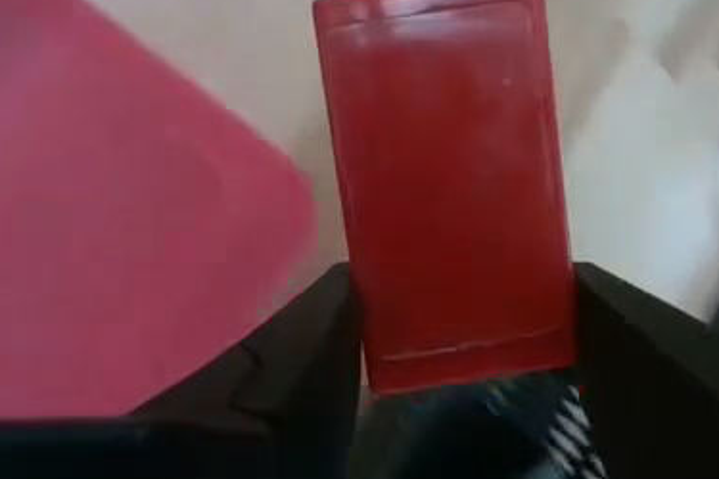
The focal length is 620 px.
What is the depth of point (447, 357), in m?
0.100
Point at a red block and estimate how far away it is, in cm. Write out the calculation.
Location: (434, 46)
Edges: (342, 197), (558, 166)
Span in pixels = √((558 - 342)² + (197 - 166)²) = 218 px
True span ≈ 3.5 cm
Depth = focal length × true span / span in pixels = 620 × 3.5 / 218 = 10.0 cm
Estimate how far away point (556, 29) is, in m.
0.285
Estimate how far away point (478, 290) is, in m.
0.099
